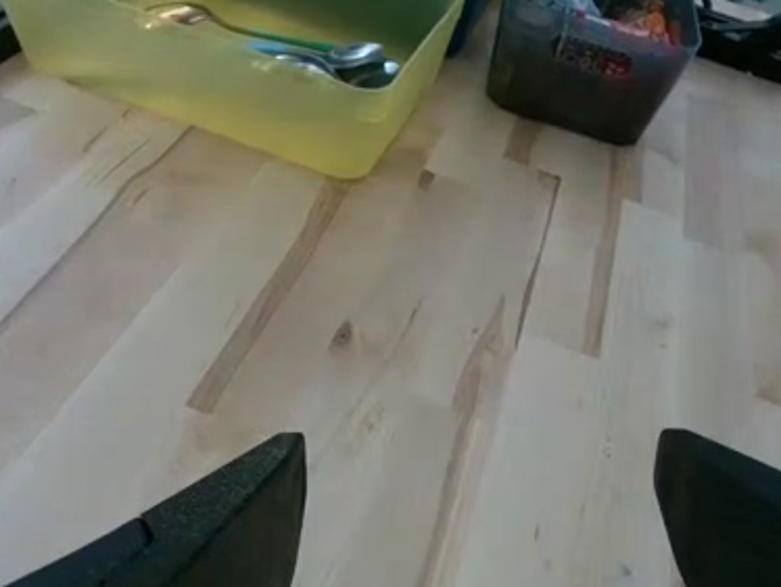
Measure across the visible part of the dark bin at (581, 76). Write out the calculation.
Physical size ~ 12.9 cm
Opposite edges: (500, 23), (687, 60)
Size in pixels = sqrt((687 - 500)**2 + (60 - 23)**2) = 191 px
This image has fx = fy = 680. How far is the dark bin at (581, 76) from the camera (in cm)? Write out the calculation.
Depth = focal length * physical size / size in pixels = 680 * 12.9 / 191 = 45.9 cm
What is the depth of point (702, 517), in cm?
9.2
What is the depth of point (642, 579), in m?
0.279
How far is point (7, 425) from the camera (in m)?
0.269
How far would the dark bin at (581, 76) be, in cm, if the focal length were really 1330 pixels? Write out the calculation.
Depth = focal length * physical size / size in pixels = 1330 * 12.9 / 191 = 89.8 cm
